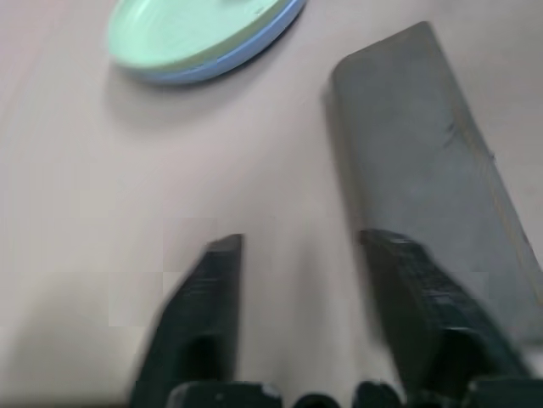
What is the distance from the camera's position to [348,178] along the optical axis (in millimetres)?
167

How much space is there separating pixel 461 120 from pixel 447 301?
0.104 meters

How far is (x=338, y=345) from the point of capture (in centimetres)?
14.4

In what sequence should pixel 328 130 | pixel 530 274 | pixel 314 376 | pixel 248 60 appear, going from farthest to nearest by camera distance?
1. pixel 248 60
2. pixel 328 130
3. pixel 314 376
4. pixel 530 274

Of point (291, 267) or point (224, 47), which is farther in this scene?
point (224, 47)

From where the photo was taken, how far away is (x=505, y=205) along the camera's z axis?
124 mm

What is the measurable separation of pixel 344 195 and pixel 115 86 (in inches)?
9.00

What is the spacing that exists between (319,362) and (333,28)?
19.4 centimetres

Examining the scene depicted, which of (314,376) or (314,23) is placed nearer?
(314,376)

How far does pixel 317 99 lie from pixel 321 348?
5.21 inches

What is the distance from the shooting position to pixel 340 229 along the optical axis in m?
0.160

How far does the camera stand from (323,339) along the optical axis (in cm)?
14.7

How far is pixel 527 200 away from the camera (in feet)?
0.450

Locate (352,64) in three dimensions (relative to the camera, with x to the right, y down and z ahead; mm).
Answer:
(42, -74, 175)

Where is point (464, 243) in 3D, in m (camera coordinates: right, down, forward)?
(0.072, 0.014, 0.123)

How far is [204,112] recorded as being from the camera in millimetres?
229

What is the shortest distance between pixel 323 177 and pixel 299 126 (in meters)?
0.038

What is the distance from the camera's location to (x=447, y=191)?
13.2cm

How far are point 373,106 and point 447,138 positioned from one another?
38 mm

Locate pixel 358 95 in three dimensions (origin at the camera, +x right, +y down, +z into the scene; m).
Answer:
(0.043, -0.055, 0.167)

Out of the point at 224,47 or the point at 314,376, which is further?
the point at 224,47

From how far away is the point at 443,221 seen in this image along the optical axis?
129 millimetres

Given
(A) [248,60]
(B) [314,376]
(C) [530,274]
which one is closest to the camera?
(C) [530,274]
